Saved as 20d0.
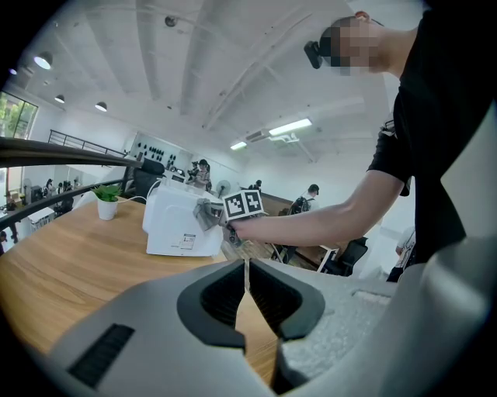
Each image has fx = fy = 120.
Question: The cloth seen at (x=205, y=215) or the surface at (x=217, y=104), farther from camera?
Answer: Farther: the surface at (x=217, y=104)

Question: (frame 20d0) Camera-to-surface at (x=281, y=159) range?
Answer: I'd say 429 cm.

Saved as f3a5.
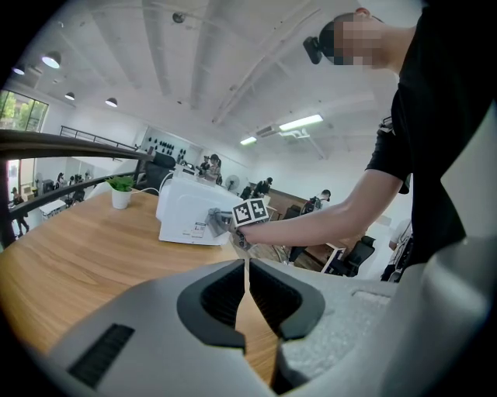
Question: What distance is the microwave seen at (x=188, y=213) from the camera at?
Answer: About 42 cm from the camera.

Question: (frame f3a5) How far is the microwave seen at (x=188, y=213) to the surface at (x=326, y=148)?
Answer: Roughly 406 cm.

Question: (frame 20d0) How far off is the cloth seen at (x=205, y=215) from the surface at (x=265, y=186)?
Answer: Just about 428 cm.

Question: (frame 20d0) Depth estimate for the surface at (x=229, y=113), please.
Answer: Somewhere near 337 cm.

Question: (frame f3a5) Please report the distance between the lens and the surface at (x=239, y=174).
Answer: 558 cm, roughly.

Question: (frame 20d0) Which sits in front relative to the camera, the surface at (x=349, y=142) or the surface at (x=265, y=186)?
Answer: The surface at (x=349, y=142).

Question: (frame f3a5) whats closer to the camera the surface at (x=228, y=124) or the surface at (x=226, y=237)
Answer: Looks like the surface at (x=226, y=237).

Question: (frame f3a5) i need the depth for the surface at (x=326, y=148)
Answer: 306 cm from the camera.

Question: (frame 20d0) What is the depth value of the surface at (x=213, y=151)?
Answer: Roughly 523 cm from the viewpoint.

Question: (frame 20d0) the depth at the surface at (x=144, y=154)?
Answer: The surface at (x=144, y=154) sits about 425 cm away.

